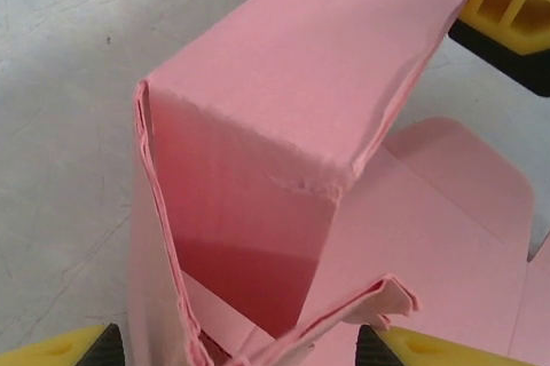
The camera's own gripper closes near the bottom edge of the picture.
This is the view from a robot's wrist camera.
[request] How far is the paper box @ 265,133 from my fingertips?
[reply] 0.049 m
